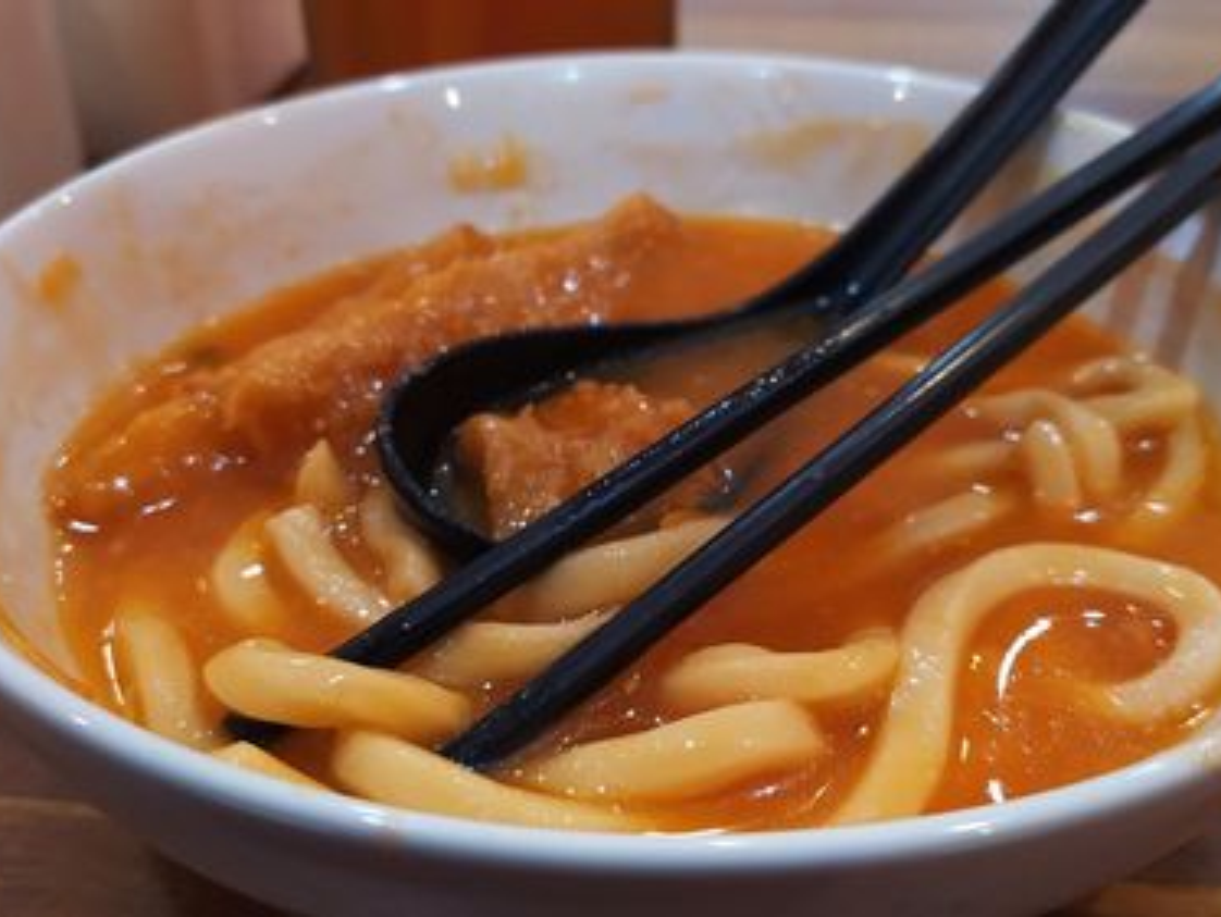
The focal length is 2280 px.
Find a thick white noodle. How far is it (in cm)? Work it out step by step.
Pixel: (971, 605)
Opposite edges: (834, 814), (1212, 585)
Size in the image = √((1212 - 834)² + (814 - 585)²) = 442 px
Actual size ≈ 5.0 cm
Depth = focal length · actual size / size in the image = 2280 · 5.0 / 442 = 25.8 cm
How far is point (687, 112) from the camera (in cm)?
36.0
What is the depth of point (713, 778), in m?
0.242
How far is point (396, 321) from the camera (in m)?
0.312
